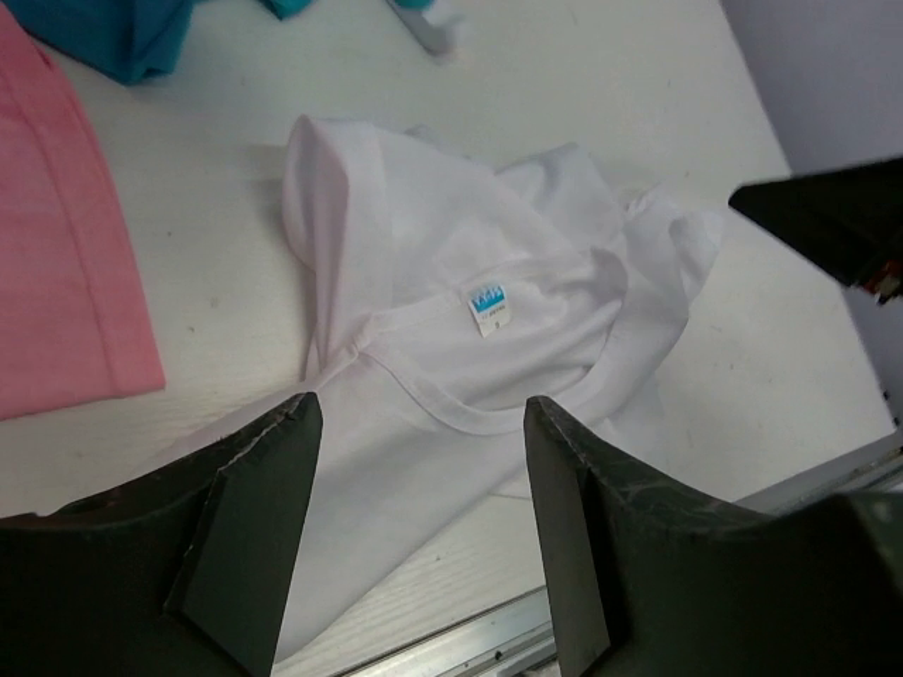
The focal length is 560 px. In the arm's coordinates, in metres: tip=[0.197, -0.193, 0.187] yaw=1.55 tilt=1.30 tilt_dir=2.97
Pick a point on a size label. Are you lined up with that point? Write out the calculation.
Size label: pixel (490, 306)
Where the gripper would land, going straight down: (272, 479)
Error right in the picture: about 0.111 m
Error up in the picture: about 0.108 m
Picture right, in the arm's axes = (cos(yaw), sin(yaw)) = (cos(1.55), sin(1.55)) = (0.021, 1.000)
Picture up, in the arm's axes = (-sin(yaw), cos(yaw)) = (-1.000, 0.021)
Move = error right * picture right + error up * picture up = 0.111 * (0.021, 1.000) + 0.108 * (-1.000, 0.021) = (-0.106, 0.113) m
New position = tip + move = (0.197, -0.193) + (-0.106, 0.113) = (0.091, -0.080) m
Distance to move = sqrt((-0.106)^2 + 0.113^2) = 0.155 m
Lined up (within 0.02 m)? 0.155 >= 0.02, so no
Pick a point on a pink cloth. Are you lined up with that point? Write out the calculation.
Pink cloth: pixel (76, 337)
Where the gripper would land, going straight down: (272, 479)
Error right in the picture: about -0.102 m
Error up in the picture: about 0.060 m
Picture right, in the arm's axes = (cos(yaw), sin(yaw)) = (cos(1.55), sin(1.55)) = (0.021, 1.000)
Picture up, in the arm's axes = (-sin(yaw), cos(yaw)) = (-1.000, 0.021)
Move = error right * picture right + error up * picture up = -0.102 * (0.021, 1.000) + 0.060 * (-1.000, 0.021) = (-0.062, -0.101) m
New position = tip + move = (0.197, -0.193) + (-0.062, -0.101) = (0.135, -0.294) m
Distance to move = sqrt((-0.062)^2 + (-0.101)^2) = 0.119 m
Lined up (within 0.02 m)? 0.119 >= 0.02, so no
